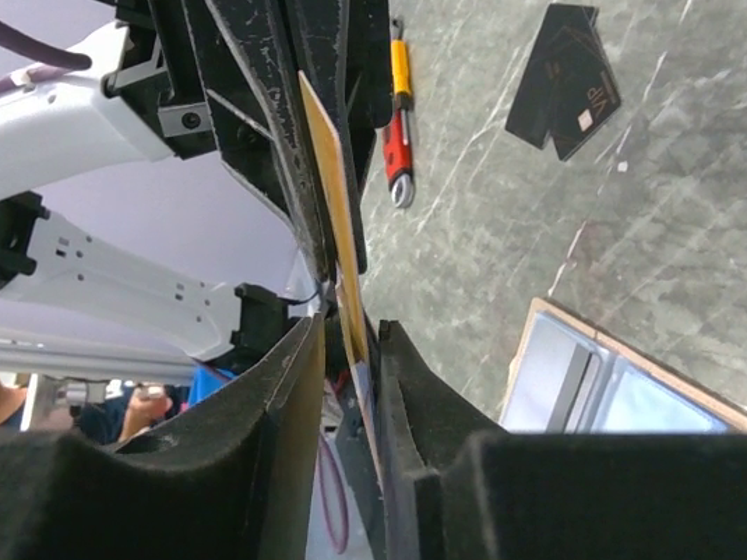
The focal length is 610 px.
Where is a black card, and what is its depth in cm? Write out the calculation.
Location: (568, 97)
Opposite edges: (552, 141), (594, 27)
Size in the image = √((594 - 552)² + (141 - 27)²) = 121 px
True size ≈ 7.2 cm
Distance from the camera = focal length × true size / size in the image = 610 × 7.2 / 121 = 36.3 cm
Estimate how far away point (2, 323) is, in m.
0.873
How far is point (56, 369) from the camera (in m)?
0.889
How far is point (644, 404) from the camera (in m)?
0.279
